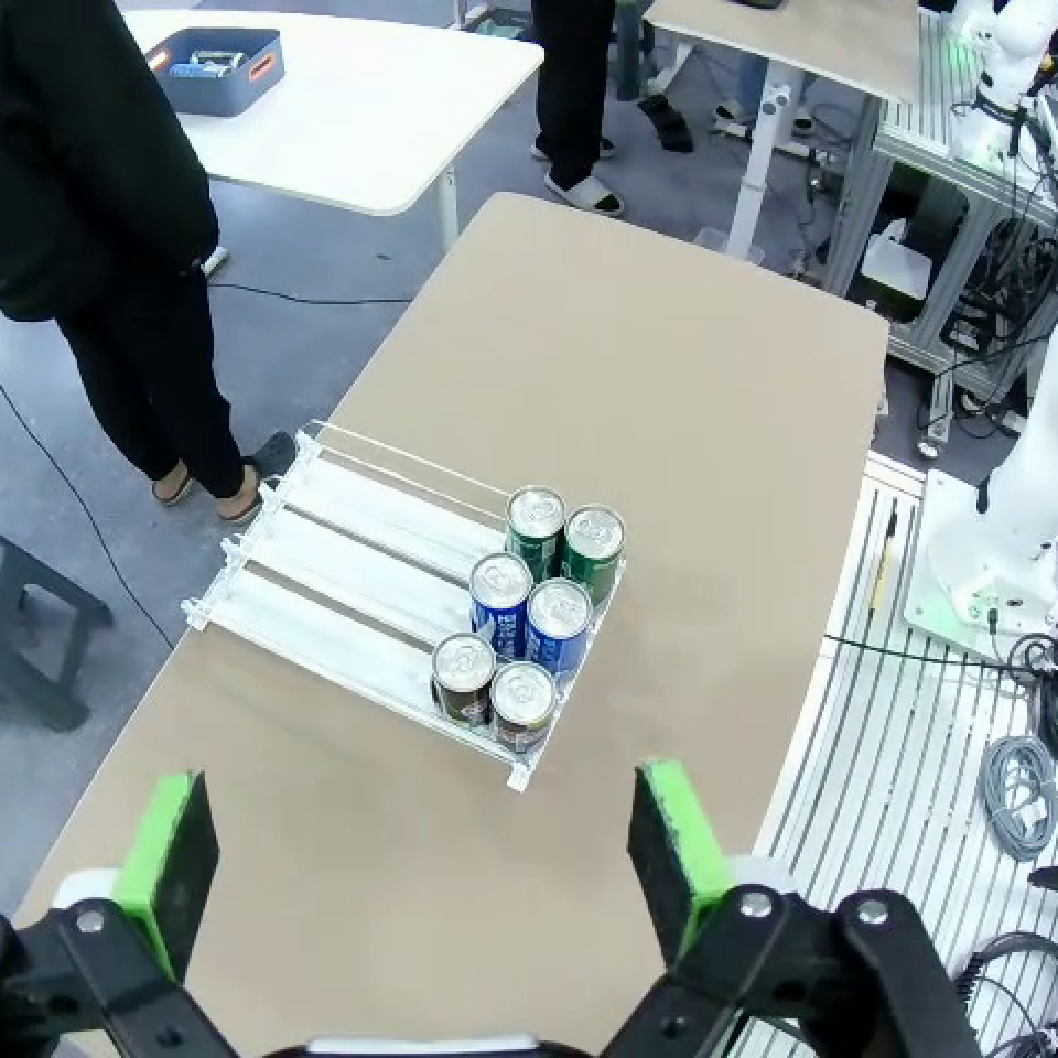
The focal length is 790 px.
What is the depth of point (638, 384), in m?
0.898
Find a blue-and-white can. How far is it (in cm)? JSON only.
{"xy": [560, 605], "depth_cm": 62.3}
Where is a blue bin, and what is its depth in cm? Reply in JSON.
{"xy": [223, 98], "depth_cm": 124.8}
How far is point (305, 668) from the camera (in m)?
0.760
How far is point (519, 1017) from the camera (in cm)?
59.4
